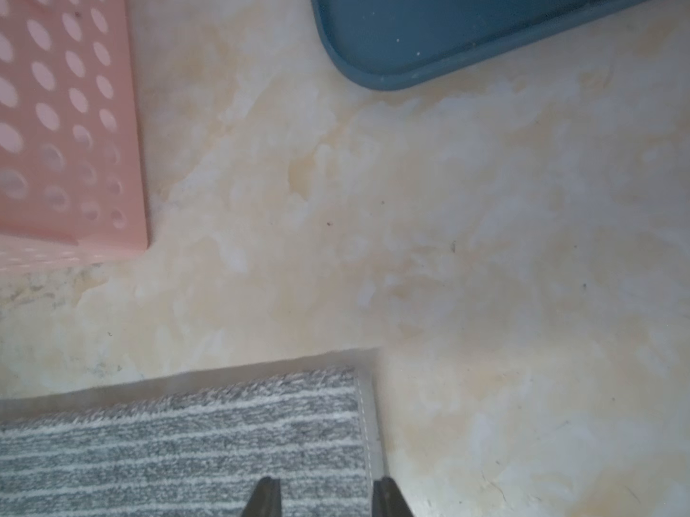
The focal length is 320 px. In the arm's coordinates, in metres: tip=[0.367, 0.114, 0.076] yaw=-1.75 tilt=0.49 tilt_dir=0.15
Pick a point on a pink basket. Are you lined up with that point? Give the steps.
Pink basket: at (13, 172)
Going straight down, the gripper lands at: (362, 403)
Gap right in the image ≈ -0.110 m
Gap up in the image ≈ 0.088 m
Image right, in the arm's axes = (cos(yaw), sin(yaw)) = (cos(-1.75), sin(-1.75)) = (-0.178, -0.984)
Image up, in the arm's axes = (-sin(yaw), cos(yaw)) = (0.984, -0.178)
Move = gap right × image right + gap up × image up = -0.110 × (-0.178, -0.984) + 0.088 × (0.984, -0.178) = (0.106, 0.093) m
Target = tip + move = (0.367, 0.114) + (0.106, 0.093) = (0.473, 0.207) m
Length of the move = √(0.106² + 0.093²) = 0.141 m
Lined up (within 0.02 m)? 0.141 ≥ 0.02, so no
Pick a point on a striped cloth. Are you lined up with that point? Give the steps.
Striped cloth: at (121, 487)
Going straight down, the gripper lands at: (362, 403)
Gap right in the image ≈ -0.137 m
Gap up in the image ≈ -0.052 m
Image right, in the arm's axes = (cos(yaw), sin(yaw)) = (cos(-1.75), sin(-1.75)) = (-0.178, -0.984)
Image up, in the arm's axes = (-sin(yaw), cos(yaw)) = (0.984, -0.178)
Move = gap right × image right + gap up × image up = -0.137 × (-0.178, -0.984) + (-0.052) × (0.984, -0.178) = (-0.027, 0.144) m
Target = tip + move = (0.367, 0.114) + (-0.027, 0.144) = (0.340, 0.258) m
Length of the move = √((-0.027)² + 0.144²) = 0.147 m
Lined up (within 0.02 m)? 0.147 ≥ 0.02, so no
